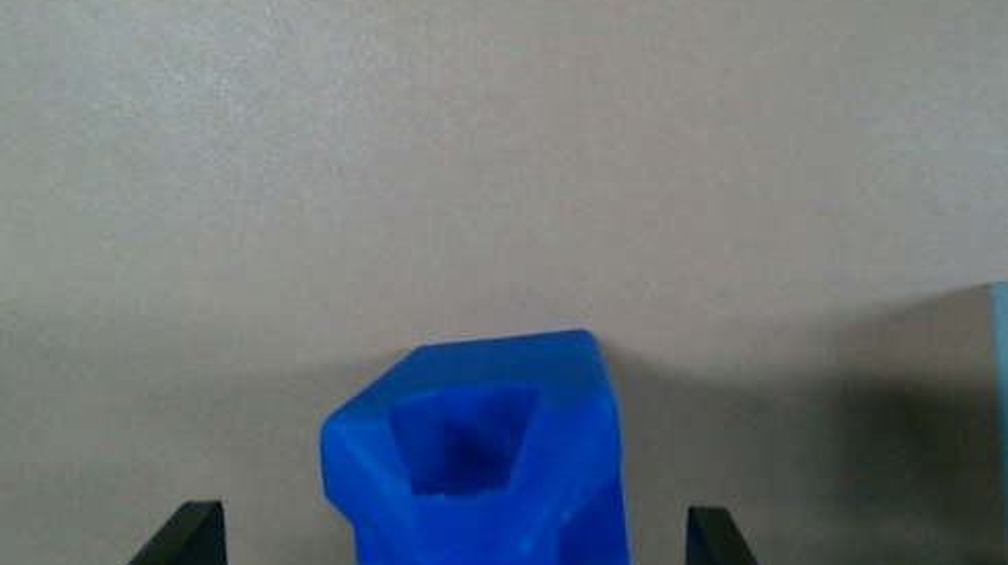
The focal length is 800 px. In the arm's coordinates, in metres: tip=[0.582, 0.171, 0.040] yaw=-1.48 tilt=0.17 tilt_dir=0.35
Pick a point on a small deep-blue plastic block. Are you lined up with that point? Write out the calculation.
Small deep-blue plastic block: at (480, 543)
Spot straight below the gripper: (469, 505)
Offset right in the picture ≈ 0.007 m
Offset up in the picture ≈ 0.008 m (as if seen from straight overhead; perspective puts the point's pixel below the landing spot)
Picture right, in the arm's axes = (cos(yaw), sin(yaw)) = (cos(-1.48), sin(-1.48)) = (0.091, -0.996)
Picture up, in the arm's axes = (-sin(yaw), cos(yaw)) = (0.996, 0.091)
Move = offset right * picture right + offset up * picture up = 0.007 * (0.091, -0.996) + 0.008 * (0.996, 0.091) = (0.009, -0.006) m
Goal = tip + move = (0.582, 0.171) + (0.009, -0.006) = (0.591, 0.165) m
Length of the move = sqrt(0.009^2 + (-0.006)^2) = 0.011 m
Lined up (within 0.02 m)? 0.011 < 0.02, so yes
